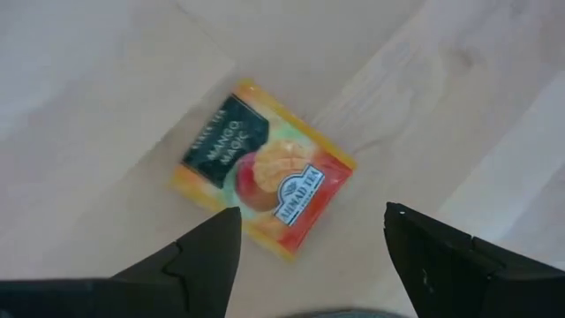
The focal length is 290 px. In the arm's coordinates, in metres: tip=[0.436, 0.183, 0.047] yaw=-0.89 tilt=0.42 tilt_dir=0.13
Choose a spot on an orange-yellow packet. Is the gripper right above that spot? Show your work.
Orange-yellow packet: at (261, 164)
Going straight down, the gripper lands at: (285, 198)
Gap right in the picture ≈ -0.013 m
Gap up in the picture ≈ 0.018 m
Picture right, in the arm's axes = (cos(yaw), sin(yaw)) = (cos(-0.89), sin(-0.89)) = (0.629, -0.777)
Picture up, in the arm's axes = (-sin(yaw), cos(yaw)) = (0.777, 0.629)
Move = gap right * picture right + gap up * picture up = -0.013 * (0.629, -0.777) + 0.018 * (0.777, 0.629) = (0.006, 0.021) m
New position = tip + move = (0.436, 0.183) + (0.006, 0.021) = (0.442, 0.204) m
Distance to move = sqrt(0.006^2 + 0.021^2) = 0.022 m
Lined up (within 0.02 m)? 0.022 >= 0.02, so no
